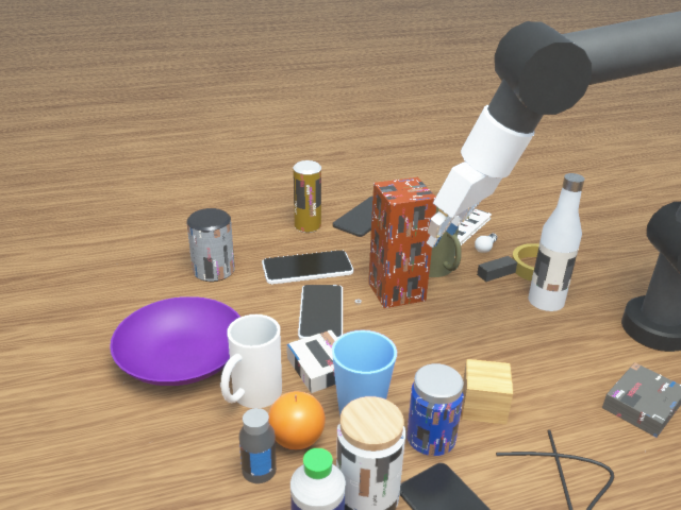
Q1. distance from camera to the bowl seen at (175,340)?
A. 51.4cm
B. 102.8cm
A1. B.

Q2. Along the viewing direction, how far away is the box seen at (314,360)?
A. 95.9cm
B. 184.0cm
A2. A.

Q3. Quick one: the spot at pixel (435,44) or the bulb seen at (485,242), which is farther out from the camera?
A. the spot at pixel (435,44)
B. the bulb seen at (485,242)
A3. A.

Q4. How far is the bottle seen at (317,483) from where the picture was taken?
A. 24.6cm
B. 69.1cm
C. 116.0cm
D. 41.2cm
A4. B.

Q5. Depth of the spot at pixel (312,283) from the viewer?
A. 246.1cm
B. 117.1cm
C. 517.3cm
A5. B.

